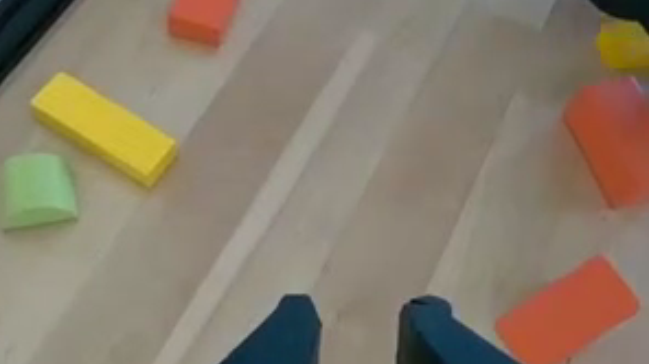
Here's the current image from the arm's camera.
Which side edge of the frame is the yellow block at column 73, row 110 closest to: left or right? left
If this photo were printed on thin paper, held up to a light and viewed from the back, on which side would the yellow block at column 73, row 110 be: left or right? right
